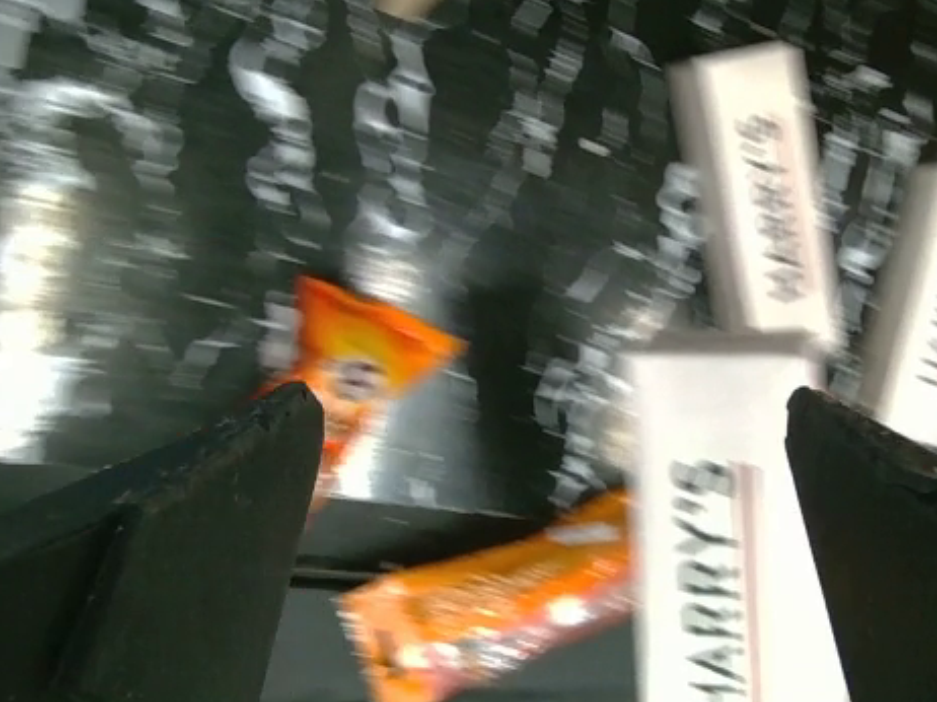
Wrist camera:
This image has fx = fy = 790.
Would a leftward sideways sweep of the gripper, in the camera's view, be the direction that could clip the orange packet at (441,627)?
Yes.

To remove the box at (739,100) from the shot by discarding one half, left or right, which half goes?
Right.

